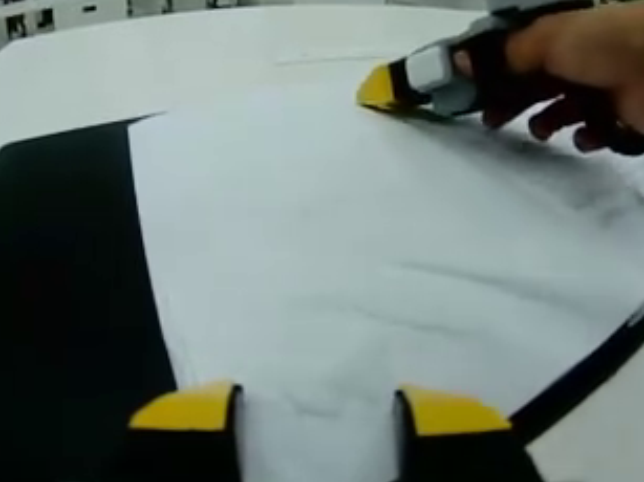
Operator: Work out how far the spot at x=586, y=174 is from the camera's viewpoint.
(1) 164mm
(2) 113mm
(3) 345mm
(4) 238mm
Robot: 4
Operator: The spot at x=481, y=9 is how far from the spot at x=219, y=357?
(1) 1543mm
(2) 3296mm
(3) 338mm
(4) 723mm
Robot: 2
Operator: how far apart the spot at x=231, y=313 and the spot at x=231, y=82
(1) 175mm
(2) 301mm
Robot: 2
